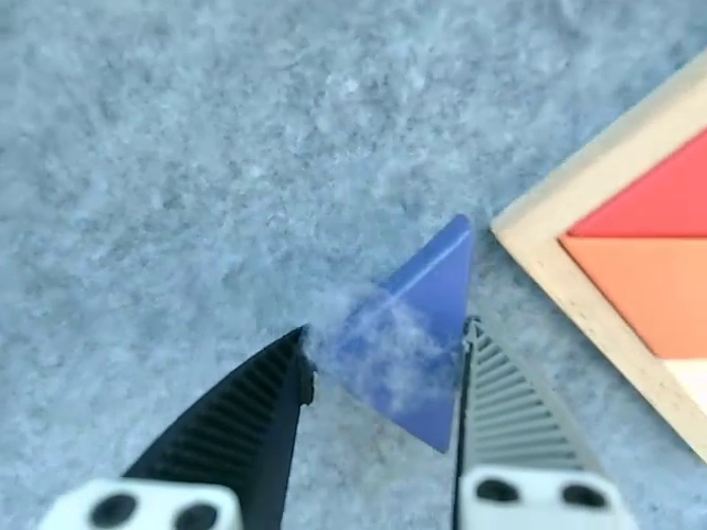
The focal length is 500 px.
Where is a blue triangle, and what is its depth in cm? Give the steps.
Pixel: (407, 330)
Edges: (346, 320), (461, 335)
Size in the image = sqrt((461 - 346)^2 + (335 - 320)^2) = 116 px
Real size: about 2.7 cm
Distance from the camera = focal length * real size / size in the image = 500 * 2.7 / 116 = 11.6 cm
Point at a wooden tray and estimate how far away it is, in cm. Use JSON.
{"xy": [552, 260], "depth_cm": 11.3}
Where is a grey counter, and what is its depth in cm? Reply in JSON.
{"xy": [167, 167], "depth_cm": 10.8}
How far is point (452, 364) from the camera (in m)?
0.12
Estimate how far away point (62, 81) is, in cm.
9.9
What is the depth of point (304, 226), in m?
0.12
